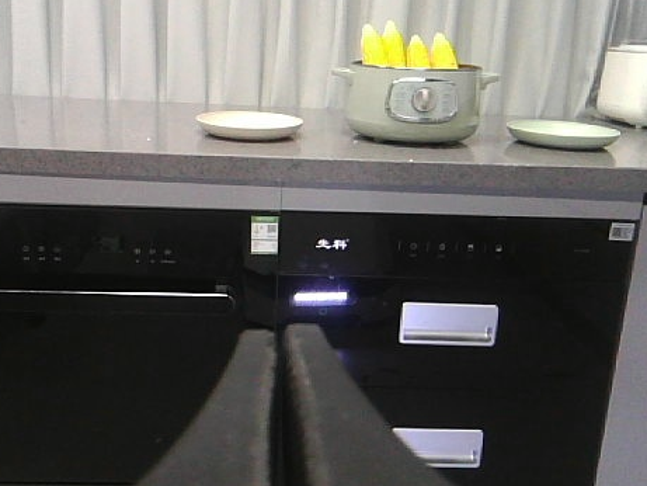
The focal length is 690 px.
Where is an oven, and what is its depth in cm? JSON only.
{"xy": [79, 329], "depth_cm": 112.6}
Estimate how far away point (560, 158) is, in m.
1.158
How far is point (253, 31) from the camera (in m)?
1.660
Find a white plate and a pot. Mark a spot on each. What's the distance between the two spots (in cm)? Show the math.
White plate: pixel (251, 125), depth ≈ 124.0 cm
Pot: pixel (395, 104), depth ≈ 120.4 cm
Difference in the image plane ≈ 25.2 cm
Depth difference = 124.0 - 120.4 = 3.6 cm
Distance = √(difference in the image plane² + depth difference²) = √(25.2² + 3.6²) = 25.5 cm
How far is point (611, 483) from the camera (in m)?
1.258
